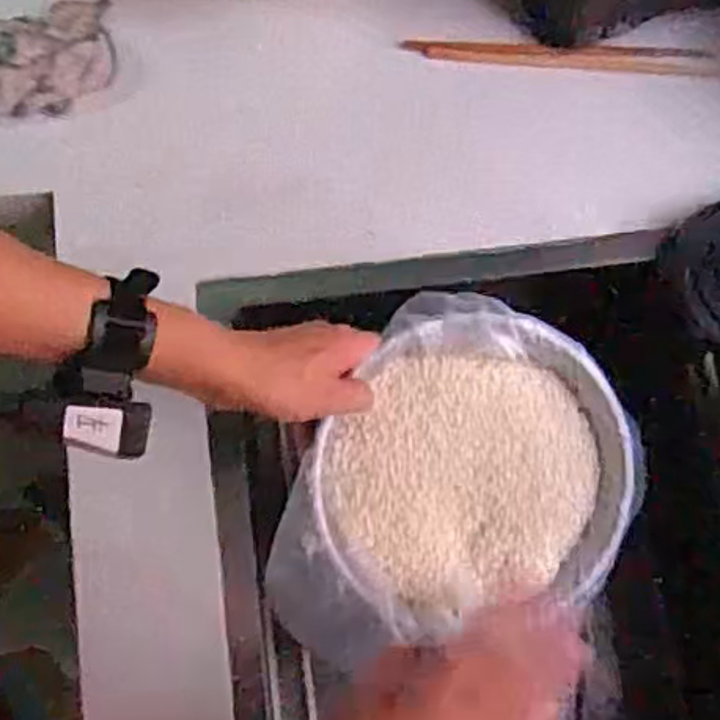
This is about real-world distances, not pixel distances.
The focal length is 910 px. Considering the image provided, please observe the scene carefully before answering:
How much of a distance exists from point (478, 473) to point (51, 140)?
40.3 centimetres

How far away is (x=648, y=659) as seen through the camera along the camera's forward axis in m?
0.805

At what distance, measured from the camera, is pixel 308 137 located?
0.711m

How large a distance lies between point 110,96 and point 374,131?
0.203 m

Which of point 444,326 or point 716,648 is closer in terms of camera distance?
point 444,326

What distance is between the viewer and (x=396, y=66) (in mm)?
719

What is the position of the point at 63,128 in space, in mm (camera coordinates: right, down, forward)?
(-224, -175, 687)

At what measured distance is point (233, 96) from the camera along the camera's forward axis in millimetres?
710

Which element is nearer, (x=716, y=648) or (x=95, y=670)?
(x=95, y=670)

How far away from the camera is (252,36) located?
2.346 ft

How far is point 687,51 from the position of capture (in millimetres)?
702

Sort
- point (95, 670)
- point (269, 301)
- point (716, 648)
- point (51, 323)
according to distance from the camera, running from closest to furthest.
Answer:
point (51, 323), point (95, 670), point (269, 301), point (716, 648)

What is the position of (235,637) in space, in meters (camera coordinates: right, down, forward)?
(-0.084, 0.186, 0.601)

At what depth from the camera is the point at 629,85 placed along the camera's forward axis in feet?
2.312

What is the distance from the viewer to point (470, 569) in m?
0.635

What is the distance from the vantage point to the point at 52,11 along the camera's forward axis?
0.699m

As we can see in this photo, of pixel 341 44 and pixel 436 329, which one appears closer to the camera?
pixel 436 329

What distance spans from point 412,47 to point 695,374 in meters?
0.336

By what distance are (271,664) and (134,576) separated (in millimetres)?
110

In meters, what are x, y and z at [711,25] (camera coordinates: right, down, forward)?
(0.261, -0.249, 0.687)

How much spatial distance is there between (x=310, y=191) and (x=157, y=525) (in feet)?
0.908

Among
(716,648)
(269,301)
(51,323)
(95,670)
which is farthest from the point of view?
(716,648)

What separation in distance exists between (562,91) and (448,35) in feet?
0.324
